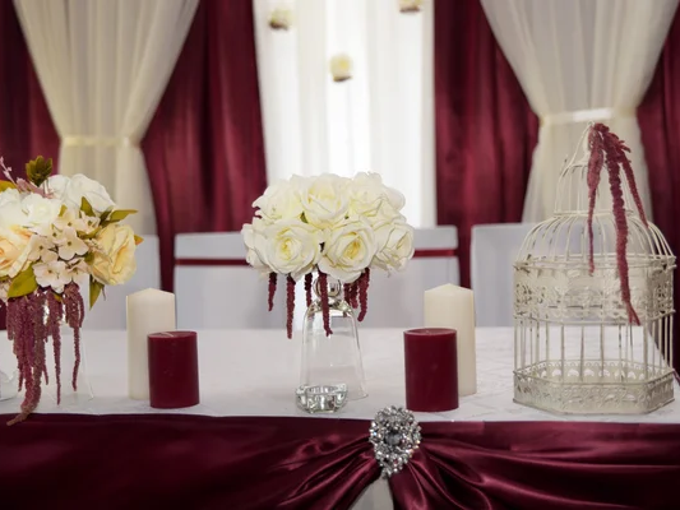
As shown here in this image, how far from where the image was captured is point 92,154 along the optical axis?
3221 mm

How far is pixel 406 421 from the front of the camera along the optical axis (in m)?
1.07

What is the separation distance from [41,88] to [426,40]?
148 centimetres

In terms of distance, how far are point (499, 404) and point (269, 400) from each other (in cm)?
33

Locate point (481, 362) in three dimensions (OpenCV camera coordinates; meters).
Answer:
(0.25, 0.19, 1.49)

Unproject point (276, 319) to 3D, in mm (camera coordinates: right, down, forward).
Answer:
(-174, 176, 2330)

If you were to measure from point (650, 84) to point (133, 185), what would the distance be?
1861mm

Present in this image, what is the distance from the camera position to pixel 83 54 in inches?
127

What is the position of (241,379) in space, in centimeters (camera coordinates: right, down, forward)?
(-16, 20, 140)

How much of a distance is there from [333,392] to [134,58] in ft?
7.58

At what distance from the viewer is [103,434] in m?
1.14

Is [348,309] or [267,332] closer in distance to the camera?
[348,309]

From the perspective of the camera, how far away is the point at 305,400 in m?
1.17

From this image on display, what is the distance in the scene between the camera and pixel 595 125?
43.2 inches

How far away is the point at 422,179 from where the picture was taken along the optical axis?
119 inches

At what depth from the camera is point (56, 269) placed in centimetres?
112

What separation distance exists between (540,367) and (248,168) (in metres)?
2.05

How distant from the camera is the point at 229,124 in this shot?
3.16 m

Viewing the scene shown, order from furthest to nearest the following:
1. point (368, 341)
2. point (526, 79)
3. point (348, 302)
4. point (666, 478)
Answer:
1. point (526, 79)
2. point (368, 341)
3. point (348, 302)
4. point (666, 478)

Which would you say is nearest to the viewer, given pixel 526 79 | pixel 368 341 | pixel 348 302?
pixel 348 302

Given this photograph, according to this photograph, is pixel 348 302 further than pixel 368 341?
No

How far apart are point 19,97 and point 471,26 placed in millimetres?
1751

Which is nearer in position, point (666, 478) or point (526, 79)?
point (666, 478)
